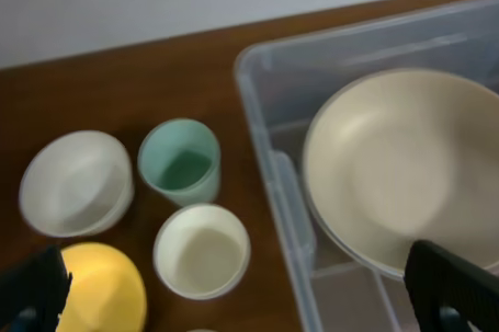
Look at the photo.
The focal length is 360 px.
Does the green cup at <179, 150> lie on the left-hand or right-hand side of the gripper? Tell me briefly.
Left for the green cup at <179, 150>.
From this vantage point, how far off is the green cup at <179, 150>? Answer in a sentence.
I'd estimate 37.6 centimetres.
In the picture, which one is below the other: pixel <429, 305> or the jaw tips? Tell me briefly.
In the picture, pixel <429, 305> is below the jaw tips.
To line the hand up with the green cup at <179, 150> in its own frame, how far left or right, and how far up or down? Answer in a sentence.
It's 6.4 centimetres to the left and 10.8 centimetres down in the gripper's frame.
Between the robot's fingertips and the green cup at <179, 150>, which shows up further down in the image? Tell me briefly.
The robot's fingertips are further down in the image.
